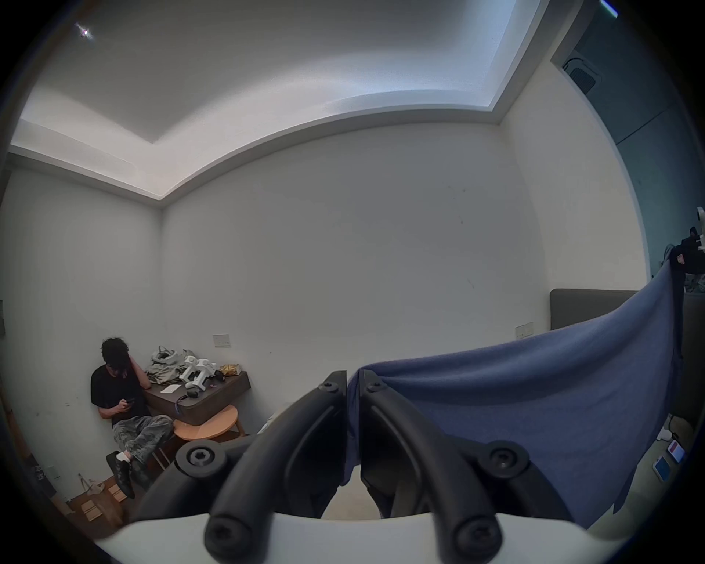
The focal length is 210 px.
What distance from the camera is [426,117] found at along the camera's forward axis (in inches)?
44.64

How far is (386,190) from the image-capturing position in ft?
4.011

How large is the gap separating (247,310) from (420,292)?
3.791 feet

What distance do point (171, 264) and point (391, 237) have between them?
6.336ft

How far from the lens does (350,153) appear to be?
1.253m

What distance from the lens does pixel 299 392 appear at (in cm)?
128.3

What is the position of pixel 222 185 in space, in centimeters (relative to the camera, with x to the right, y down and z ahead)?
(-107.7, -80.6, 138.0)

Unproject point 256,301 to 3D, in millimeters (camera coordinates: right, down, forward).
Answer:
(-660, 129, 1322)

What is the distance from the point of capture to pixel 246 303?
1332mm

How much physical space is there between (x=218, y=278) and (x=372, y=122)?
1.604 meters

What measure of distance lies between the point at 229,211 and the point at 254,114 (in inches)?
33.60

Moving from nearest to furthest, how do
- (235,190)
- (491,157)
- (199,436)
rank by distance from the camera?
(199,436), (491,157), (235,190)

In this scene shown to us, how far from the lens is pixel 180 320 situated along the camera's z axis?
1431 mm

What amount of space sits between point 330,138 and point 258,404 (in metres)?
2.070

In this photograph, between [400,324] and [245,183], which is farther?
[245,183]

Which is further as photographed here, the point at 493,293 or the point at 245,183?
the point at 245,183

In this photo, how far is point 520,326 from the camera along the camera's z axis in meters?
1.097

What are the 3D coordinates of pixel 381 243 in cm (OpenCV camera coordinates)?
(17.2, -23.7, 122.4)

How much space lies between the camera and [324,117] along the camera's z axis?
113.4cm

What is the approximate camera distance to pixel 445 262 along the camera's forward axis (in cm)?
117.5

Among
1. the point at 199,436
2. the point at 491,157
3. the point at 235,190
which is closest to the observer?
the point at 199,436

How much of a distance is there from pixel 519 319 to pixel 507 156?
1212 millimetres

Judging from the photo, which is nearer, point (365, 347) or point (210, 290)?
point (365, 347)
